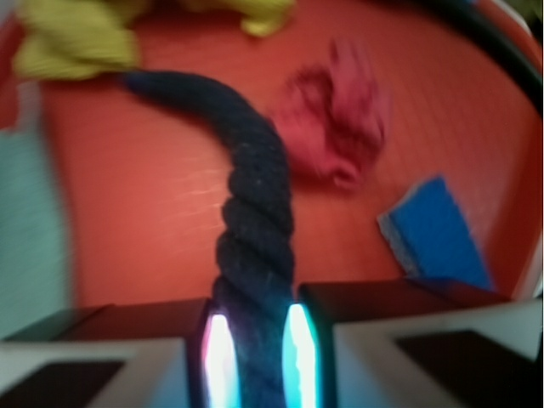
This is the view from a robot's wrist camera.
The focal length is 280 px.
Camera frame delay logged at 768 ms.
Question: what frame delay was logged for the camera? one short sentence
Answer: The logged frame delay was 768 ms.

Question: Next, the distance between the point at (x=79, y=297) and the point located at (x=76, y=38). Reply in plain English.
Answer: About 11.8 cm, straight-line.

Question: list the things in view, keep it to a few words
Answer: dark rope, red cloth, yellow cloth, blue block, gripper jaws

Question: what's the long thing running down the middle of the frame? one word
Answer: Rope

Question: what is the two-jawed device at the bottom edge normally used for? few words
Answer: gripping and holding objects

